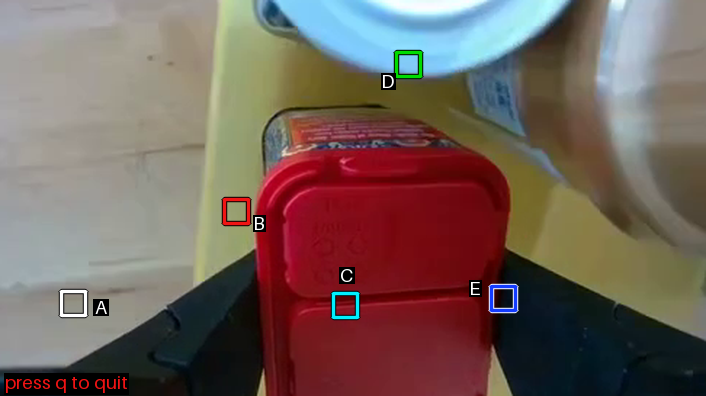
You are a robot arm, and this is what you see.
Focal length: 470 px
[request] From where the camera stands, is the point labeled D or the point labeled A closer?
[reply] the point labeled D
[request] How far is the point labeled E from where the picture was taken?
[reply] 3.7 inches
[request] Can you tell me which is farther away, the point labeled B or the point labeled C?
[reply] the point labeled B
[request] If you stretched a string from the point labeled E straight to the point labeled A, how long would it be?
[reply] 7.0 inches
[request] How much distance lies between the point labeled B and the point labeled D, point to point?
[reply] 5.2 inches
